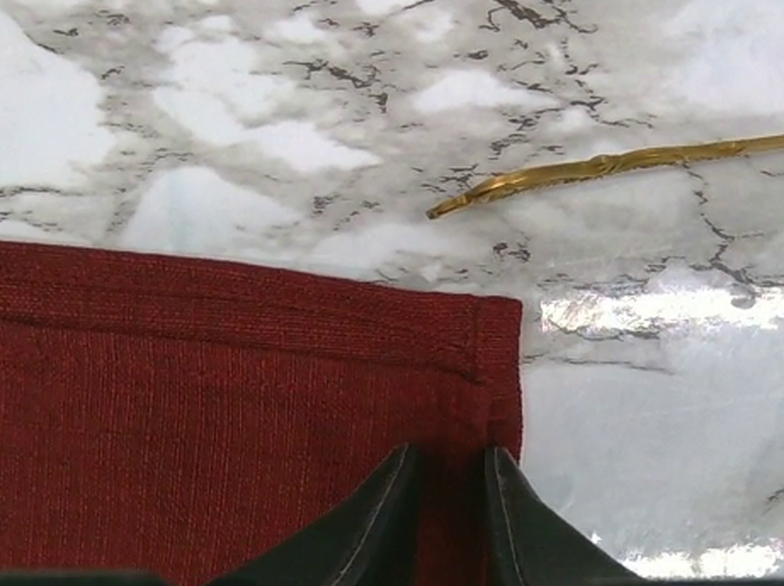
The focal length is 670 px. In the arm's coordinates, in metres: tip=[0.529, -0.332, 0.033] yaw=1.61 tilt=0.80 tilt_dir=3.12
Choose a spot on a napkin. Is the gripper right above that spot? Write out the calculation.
Napkin: pixel (186, 389)
Where the gripper would land: (450, 462)
Error right in the image ≈ -0.059 m
Error up in the image ≈ 0.017 m
Image right, in the arm's axes = (cos(yaw), sin(yaw)) = (cos(1.61), sin(1.61)) = (-0.039, 0.999)
Image up, in the arm's axes = (-sin(yaw), cos(yaw)) = (-0.999, -0.039)
Move = error right · image right + error up · image up = -0.059 · (-0.039, 0.999) + 0.017 · (-0.999, -0.039) = (-0.015, -0.060) m
New position = tip + move = (0.529, -0.332) + (-0.015, -0.060) = (0.514, -0.392) m
Distance to move = √((-0.015)² + (-0.060)²) = 0.062 m
Lined up (within 0.02 m)? 0.062 ≥ 0.02, so no
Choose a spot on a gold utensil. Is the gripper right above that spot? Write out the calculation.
Gold utensil: pixel (713, 145)
Where the gripper would land: (450, 462)
Error right in the image ≈ 0.060 m
Error up in the image ≈ 0.072 m
Image right, in the arm's axes = (cos(yaw), sin(yaw)) = (cos(1.61), sin(1.61)) = (-0.039, 0.999)
Image up, in the arm's axes = (-sin(yaw), cos(yaw)) = (-0.999, -0.039)
Move = error right · image right + error up · image up = 0.060 · (-0.039, 0.999) + 0.072 · (-0.999, -0.039) = (-0.074, 0.057) m
New position = tip + move = (0.529, -0.332) + (-0.074, 0.057) = (0.455, -0.275) m
Distance to move = √((-0.074)² + 0.057²) = 0.093 m
Lined up (within 0.02 m)? 0.093 ≥ 0.02, so no
